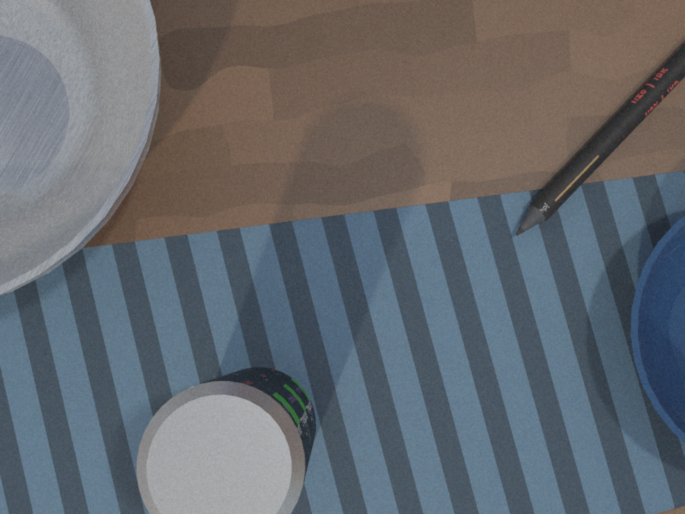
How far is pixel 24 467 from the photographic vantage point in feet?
1.303

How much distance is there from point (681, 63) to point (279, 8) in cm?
19.3

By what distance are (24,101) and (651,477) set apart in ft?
1.126

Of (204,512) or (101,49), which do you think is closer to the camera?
(204,512)

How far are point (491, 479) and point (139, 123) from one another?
0.227 m

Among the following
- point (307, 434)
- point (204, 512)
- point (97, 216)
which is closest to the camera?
point (204, 512)

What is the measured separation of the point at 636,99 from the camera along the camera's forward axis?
40.3 centimetres

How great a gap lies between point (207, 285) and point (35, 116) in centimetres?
11.5

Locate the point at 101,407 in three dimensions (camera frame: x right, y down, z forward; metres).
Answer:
(-0.112, 0.070, 0.400)

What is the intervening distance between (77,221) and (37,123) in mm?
62

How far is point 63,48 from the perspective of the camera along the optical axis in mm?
408

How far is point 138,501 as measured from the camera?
1.299 feet

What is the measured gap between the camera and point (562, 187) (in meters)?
0.398

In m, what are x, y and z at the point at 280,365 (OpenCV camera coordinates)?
(-0.029, 0.051, 0.402)

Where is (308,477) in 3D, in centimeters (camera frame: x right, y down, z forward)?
(-1.6, 10.2, 39.7)

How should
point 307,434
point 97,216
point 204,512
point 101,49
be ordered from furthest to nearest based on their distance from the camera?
point 101,49, point 97,216, point 307,434, point 204,512

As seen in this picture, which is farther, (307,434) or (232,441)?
(307,434)

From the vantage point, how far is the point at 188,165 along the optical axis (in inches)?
16.13

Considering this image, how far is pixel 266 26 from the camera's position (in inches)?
16.38

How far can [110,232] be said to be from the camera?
0.407 metres

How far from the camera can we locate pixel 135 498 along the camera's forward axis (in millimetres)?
396

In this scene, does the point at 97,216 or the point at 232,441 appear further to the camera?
the point at 97,216

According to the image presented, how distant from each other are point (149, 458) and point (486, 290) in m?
0.195
